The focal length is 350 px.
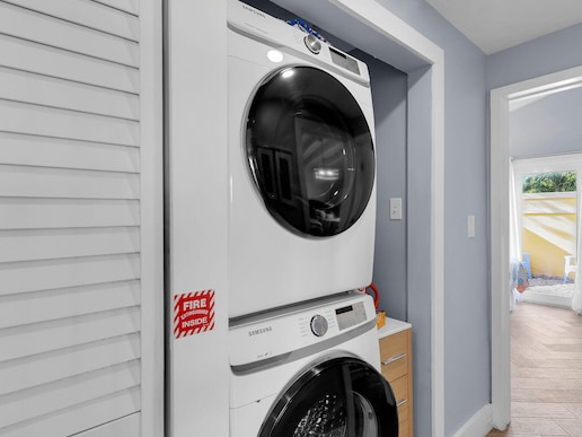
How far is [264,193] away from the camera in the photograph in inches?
35.3

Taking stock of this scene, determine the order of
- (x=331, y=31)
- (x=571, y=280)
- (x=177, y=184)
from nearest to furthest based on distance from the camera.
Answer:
(x=177, y=184), (x=331, y=31), (x=571, y=280)

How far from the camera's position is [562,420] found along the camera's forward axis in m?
2.19

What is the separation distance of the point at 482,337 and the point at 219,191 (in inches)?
83.0

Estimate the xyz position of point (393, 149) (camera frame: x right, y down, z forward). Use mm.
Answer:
(558, -376, 1889)

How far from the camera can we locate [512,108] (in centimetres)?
524

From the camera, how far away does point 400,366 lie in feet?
5.31

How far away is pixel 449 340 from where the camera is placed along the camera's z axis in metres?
1.86

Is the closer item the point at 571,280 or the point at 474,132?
the point at 474,132

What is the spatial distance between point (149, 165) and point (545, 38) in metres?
2.42

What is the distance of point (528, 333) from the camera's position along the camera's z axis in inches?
152

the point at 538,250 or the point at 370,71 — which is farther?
the point at 538,250

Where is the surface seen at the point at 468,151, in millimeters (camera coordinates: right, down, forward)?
(1056, -396, 2040)

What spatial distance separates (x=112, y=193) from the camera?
61cm

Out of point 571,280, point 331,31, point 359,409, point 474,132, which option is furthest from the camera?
point 571,280

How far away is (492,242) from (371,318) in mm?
1394

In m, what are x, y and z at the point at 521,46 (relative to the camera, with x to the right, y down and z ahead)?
(1.41, -1.05, 2.09)

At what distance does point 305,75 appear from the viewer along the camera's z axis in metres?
1.00

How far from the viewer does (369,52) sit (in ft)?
5.31

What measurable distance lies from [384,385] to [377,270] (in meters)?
0.84

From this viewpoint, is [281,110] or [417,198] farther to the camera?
[417,198]

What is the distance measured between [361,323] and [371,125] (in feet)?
2.26

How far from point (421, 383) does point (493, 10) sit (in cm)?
193
